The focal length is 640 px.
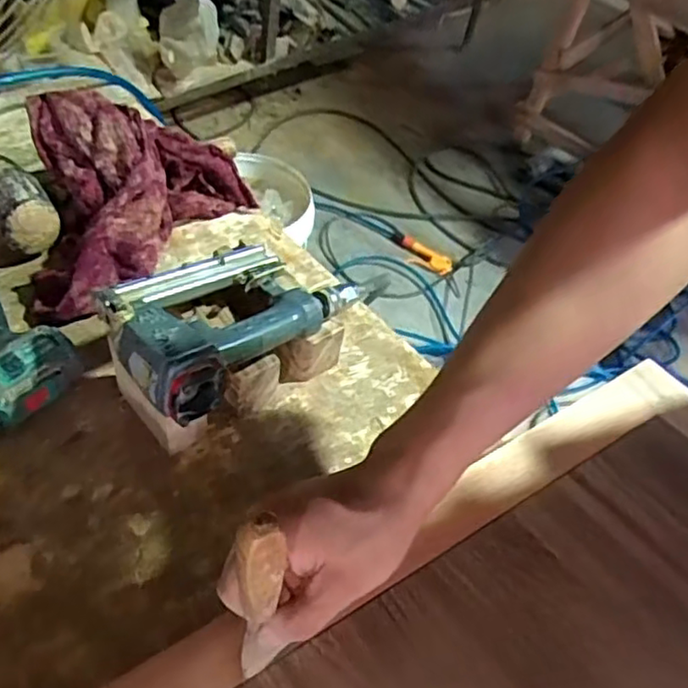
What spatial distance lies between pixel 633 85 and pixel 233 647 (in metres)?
2.460

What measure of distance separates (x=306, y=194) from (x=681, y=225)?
121.9cm

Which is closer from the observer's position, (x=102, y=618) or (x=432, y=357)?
(x=102, y=618)

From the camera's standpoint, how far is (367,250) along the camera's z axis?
6.114ft

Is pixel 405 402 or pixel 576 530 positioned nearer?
pixel 576 530

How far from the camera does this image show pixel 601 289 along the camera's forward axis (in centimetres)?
40.4

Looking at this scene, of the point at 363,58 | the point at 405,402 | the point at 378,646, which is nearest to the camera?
the point at 378,646

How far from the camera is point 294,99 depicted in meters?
2.325

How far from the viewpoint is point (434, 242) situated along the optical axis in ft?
6.459

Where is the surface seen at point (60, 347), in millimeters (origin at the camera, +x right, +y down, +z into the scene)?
(-244, 3, 527)

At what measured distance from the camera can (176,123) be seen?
2115 mm

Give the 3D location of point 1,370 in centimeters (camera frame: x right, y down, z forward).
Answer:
(-28.2, 2.1, 49.3)

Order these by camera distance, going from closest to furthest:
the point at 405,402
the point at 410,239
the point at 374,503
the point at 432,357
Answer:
the point at 374,503 < the point at 405,402 < the point at 432,357 < the point at 410,239

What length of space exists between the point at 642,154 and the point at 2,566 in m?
0.493

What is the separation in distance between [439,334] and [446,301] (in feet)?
0.475

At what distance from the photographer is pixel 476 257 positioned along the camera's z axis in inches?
76.45

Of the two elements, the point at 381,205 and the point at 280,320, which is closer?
the point at 280,320

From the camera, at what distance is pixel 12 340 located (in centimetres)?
53.2

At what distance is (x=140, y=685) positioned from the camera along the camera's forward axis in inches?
14.50

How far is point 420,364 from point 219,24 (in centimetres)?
167.5

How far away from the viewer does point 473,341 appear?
1.344ft

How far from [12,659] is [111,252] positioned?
386 millimetres

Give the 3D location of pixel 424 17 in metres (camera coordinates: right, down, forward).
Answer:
(0.252, -1.120, 2.591)
